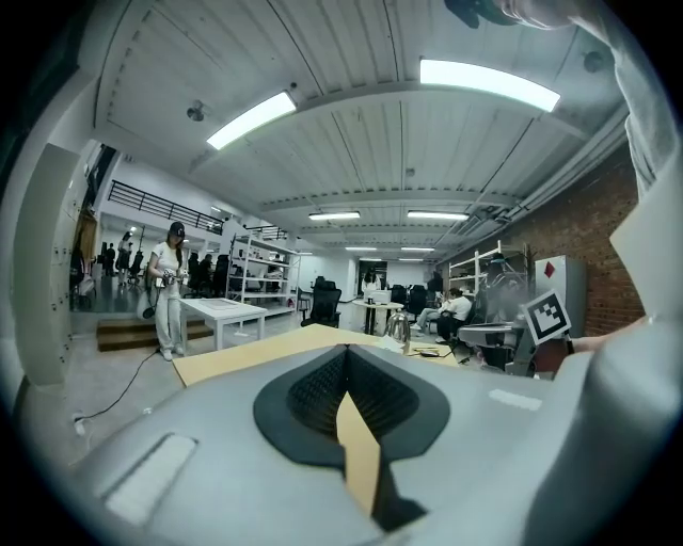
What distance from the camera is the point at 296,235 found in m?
4.882

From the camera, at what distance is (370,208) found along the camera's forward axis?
3491 mm

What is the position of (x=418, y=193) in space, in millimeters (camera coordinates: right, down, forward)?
(1339, -1297, 2534)

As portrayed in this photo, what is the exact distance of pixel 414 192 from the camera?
256.0 centimetres

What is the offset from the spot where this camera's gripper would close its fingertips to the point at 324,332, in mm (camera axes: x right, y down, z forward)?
(-132, 400, 950)

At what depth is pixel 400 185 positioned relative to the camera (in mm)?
2504

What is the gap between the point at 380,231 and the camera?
449.1 centimetres

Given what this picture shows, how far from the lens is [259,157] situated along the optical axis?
1.968 m

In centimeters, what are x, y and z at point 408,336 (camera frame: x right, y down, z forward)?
(36.1, 38.6, 81.1)

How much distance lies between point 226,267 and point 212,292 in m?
0.862

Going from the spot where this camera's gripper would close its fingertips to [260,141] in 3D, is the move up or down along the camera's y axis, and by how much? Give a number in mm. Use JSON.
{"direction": "up", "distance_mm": 1716}

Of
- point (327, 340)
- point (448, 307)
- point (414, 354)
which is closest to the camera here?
point (414, 354)

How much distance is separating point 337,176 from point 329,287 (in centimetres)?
190.0

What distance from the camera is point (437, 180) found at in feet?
7.235

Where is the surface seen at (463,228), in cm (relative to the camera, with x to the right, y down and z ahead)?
(293.6, -93.0, 331.3)

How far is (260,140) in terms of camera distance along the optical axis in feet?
5.380

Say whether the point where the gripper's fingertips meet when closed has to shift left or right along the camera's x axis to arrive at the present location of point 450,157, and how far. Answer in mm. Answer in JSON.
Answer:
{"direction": "right", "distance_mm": 1435}

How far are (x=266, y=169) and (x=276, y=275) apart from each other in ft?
8.390

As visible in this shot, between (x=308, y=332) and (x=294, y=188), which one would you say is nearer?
(x=308, y=332)

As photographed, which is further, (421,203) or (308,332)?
(421,203)

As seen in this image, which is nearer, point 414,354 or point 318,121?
point 414,354

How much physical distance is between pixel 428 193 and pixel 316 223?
3.161 metres

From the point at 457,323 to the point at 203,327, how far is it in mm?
4244

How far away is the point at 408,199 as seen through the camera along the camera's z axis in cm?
258.7

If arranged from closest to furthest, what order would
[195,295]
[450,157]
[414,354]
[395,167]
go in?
[414,354], [450,157], [395,167], [195,295]

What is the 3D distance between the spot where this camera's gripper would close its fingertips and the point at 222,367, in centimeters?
64.2

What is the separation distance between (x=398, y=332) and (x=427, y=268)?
489.7 centimetres
